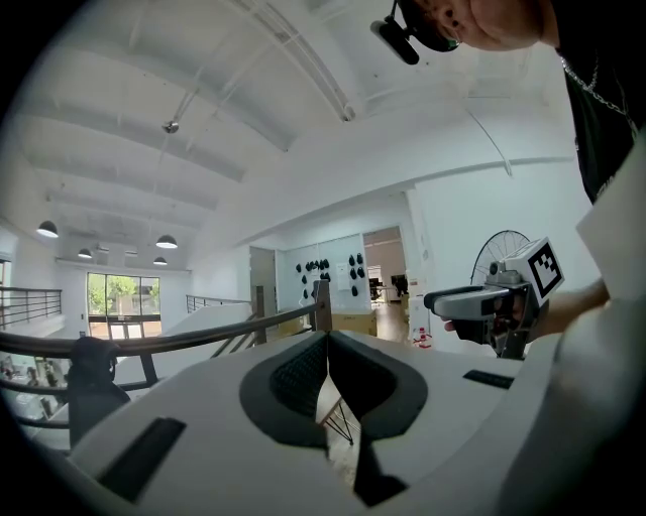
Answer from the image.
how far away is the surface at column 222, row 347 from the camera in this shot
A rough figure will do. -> Around 1.8 m
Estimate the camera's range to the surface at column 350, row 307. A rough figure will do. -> Around 3.5 m
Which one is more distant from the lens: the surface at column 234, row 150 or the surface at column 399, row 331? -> The surface at column 399, row 331
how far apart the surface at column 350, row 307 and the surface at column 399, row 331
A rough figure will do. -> Around 1.2 m
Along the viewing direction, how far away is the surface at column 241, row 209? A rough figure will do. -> Around 2.8 m
